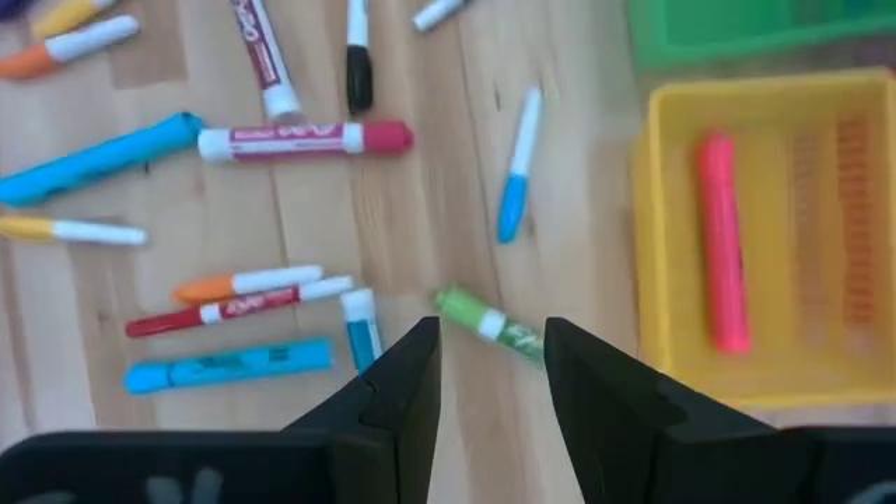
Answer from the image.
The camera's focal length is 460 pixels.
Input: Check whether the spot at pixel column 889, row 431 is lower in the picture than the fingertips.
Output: yes
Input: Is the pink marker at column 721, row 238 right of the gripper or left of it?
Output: right
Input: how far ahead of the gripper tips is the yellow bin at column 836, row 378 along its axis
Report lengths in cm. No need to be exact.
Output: 10
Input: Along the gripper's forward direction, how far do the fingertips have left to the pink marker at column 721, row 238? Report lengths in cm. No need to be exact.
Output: 14
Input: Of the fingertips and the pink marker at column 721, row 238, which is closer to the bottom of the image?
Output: the fingertips
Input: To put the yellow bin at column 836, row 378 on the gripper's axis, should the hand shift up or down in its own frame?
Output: down
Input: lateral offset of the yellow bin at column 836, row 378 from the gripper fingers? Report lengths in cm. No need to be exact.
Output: right by 19
